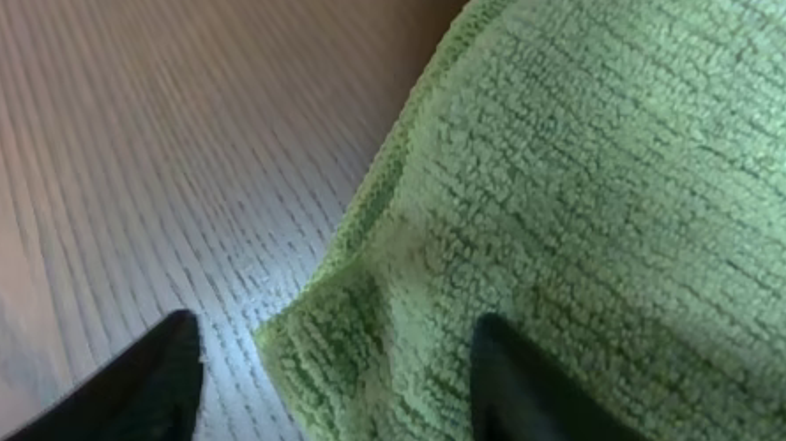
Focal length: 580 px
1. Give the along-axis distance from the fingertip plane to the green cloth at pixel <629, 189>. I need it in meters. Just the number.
0.006
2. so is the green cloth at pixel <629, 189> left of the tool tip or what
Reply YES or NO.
NO.
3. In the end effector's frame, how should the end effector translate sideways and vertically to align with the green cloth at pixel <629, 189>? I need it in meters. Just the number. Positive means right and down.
[0.046, -0.029]
